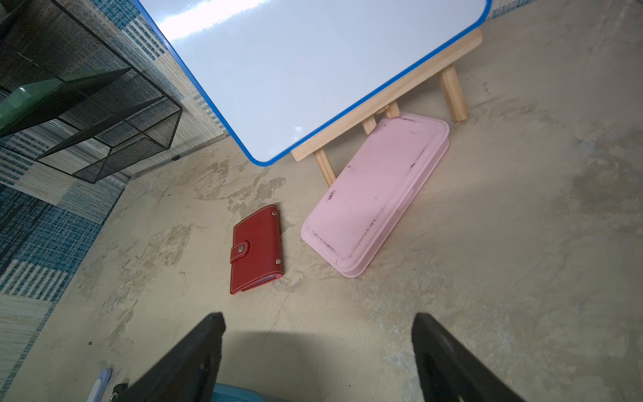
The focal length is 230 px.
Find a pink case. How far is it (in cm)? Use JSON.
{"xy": [347, 228], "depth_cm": 25.2}
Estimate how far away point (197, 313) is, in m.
0.333
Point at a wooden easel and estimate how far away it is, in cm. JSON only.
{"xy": [382, 104], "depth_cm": 24.7}
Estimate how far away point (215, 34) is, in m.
0.226
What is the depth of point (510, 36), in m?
0.318
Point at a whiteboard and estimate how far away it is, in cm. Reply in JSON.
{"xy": [282, 63], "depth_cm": 23.8}
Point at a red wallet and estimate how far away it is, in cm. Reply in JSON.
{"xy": [255, 253], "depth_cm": 31.2}
